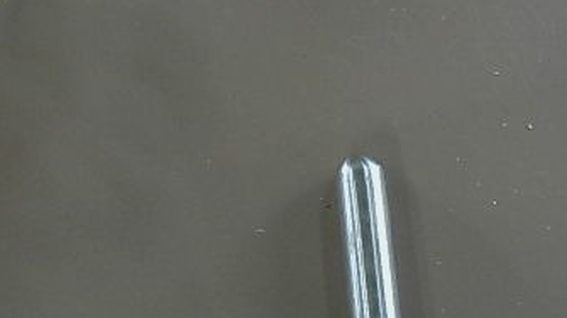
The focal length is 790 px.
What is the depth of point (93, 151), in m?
0.376
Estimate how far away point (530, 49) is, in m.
0.396
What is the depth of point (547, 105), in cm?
39.0
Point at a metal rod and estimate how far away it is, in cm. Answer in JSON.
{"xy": [364, 213], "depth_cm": 36.5}
